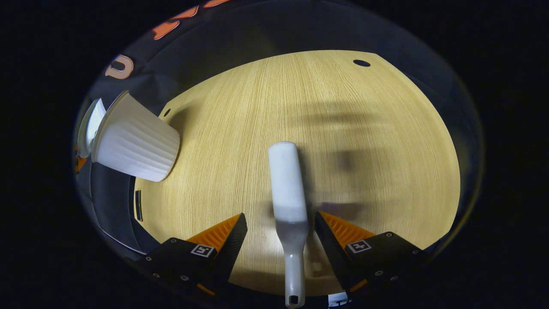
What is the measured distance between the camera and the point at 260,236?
158 millimetres

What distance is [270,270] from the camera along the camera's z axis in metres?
0.137

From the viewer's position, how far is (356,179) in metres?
0.144

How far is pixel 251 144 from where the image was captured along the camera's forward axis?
0.669 ft

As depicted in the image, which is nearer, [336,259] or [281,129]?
[336,259]

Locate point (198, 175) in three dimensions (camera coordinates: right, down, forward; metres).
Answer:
(-0.124, 0.014, 0.222)

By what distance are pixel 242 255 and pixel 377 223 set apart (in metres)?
0.178

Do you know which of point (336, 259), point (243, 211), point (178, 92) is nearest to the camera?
point (336, 259)

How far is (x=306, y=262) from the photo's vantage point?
13.0 cm

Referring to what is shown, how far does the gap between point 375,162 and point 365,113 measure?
0.294ft

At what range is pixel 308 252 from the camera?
0.134m

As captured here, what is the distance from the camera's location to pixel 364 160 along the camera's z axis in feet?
0.479

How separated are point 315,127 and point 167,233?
0.367m

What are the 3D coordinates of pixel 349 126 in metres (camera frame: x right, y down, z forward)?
(0.109, -0.065, 0.165)

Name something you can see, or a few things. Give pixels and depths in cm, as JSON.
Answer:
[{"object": "desktop", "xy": [364, 141], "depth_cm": 15.2}, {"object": "small broom", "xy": [285, 184], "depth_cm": 13.6}]

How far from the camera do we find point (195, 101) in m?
0.326

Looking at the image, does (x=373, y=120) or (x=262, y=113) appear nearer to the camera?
(x=373, y=120)

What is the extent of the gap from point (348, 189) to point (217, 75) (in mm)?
516
